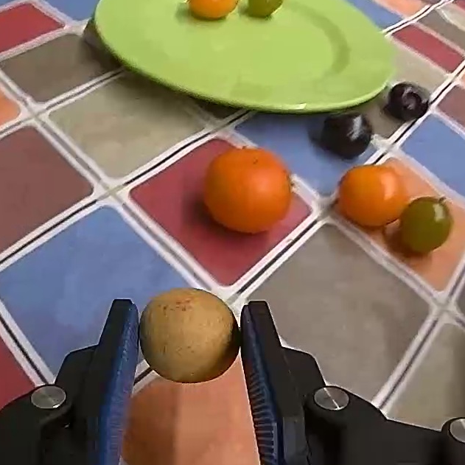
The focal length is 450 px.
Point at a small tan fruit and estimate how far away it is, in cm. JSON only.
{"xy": [189, 335], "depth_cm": 10.9}
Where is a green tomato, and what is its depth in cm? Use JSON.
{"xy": [425, 224], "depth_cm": 19.1}
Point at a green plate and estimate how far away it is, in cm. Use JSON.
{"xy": [245, 48], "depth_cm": 30.4}
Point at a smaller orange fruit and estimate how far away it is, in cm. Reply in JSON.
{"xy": [371, 195], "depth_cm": 19.6}
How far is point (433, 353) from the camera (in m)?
0.168
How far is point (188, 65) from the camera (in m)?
0.275
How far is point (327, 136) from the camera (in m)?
0.240
